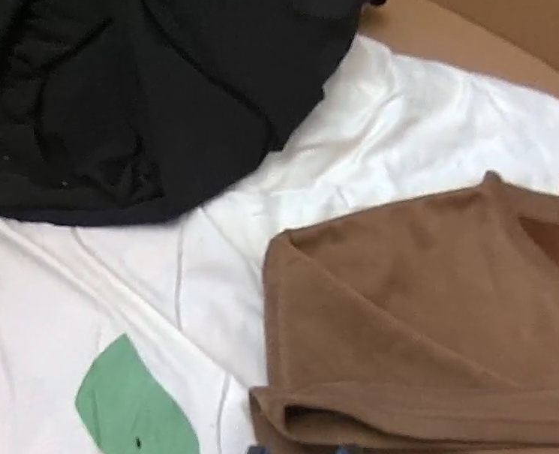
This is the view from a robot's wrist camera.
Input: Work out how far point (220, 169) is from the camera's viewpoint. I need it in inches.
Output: 13 in, roughly.
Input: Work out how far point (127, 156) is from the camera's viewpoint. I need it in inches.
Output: 12 in, roughly.
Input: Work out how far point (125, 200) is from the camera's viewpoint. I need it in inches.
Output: 12 in, roughly.
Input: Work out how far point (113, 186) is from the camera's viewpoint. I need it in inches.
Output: 12 in, roughly.
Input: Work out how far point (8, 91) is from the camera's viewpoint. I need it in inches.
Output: 12 in, roughly.
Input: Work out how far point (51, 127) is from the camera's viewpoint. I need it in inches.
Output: 12 in, roughly.
